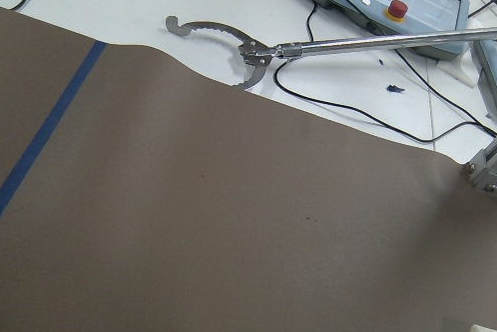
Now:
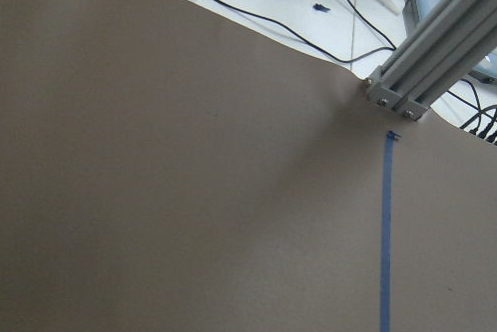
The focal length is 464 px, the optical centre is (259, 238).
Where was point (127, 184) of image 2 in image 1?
[230, 307]
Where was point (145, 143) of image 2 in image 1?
[245, 258]
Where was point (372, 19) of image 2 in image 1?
[449, 94]
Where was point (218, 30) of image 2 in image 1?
[307, 128]
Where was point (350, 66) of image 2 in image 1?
[433, 145]
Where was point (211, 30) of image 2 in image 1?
[300, 129]
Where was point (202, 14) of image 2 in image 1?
[290, 114]
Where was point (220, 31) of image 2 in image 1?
[309, 129]
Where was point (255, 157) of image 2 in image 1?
[362, 262]
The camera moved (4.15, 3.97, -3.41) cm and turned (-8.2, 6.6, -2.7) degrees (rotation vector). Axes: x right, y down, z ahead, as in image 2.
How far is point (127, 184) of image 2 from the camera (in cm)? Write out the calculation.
Same point in image 1: (230, 307)
Lens distortion: small
With the camera's turn undone = (230, 307) rotated by (8.2, -6.6, 2.7) degrees = (175, 238)
Shift in y = 238 - 184 = 54 px
Pixels from centre = 238 - 238 = 0 px
Depth = (focal length * move down - pixels from centre * move ahead) / shift = (464 * 3.97 - 0 * (-3.41)) / 54 = (1842.08 - 0) / 54 = 1842.08 / 54 = 34.1 cm
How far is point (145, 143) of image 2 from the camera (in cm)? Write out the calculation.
Same point in image 1: (245, 258)
Lens distortion: small
With the camera's turn undone = (245, 258) rotated by (8.2, -6.6, 2.7) degrees = (191, 189)
Shift in x = 191 - 145 = 46 px
Pixels from centre = 191 - 259 = -68 px
Depth = (focal length * move right - pixels from centre * move ahead) / shift = (464 * 4.15 - (-68) * (-3.41)) / 46 = (1925.6 - 231.88) / 46 = 1693.72 / 46 = 36.8 cm
